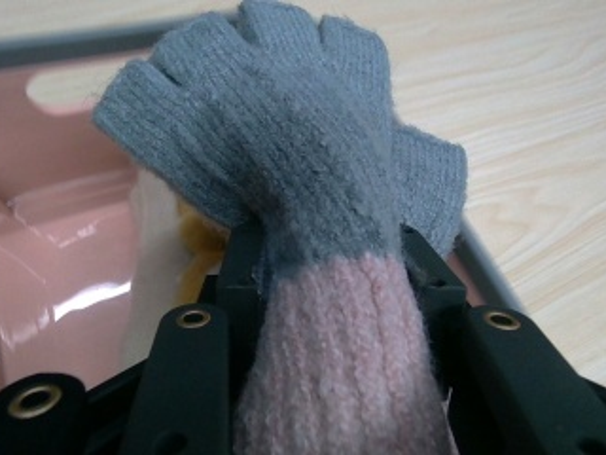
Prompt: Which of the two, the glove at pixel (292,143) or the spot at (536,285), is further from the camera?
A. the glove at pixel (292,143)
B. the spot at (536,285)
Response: B

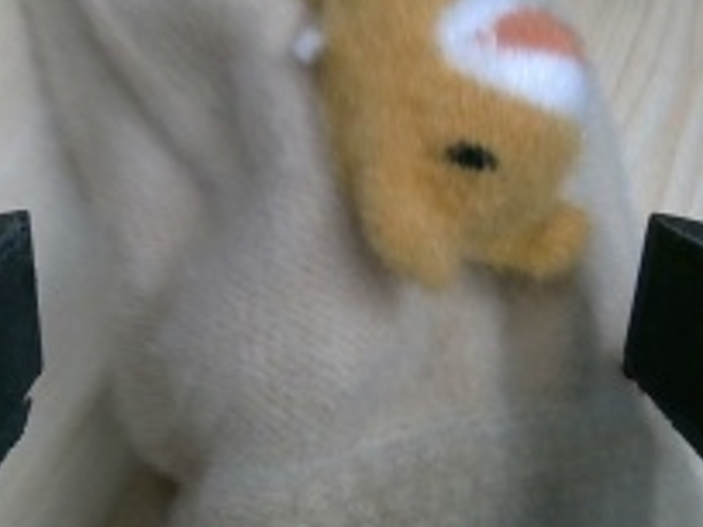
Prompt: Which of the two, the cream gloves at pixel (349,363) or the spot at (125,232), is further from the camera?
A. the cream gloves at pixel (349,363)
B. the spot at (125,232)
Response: B

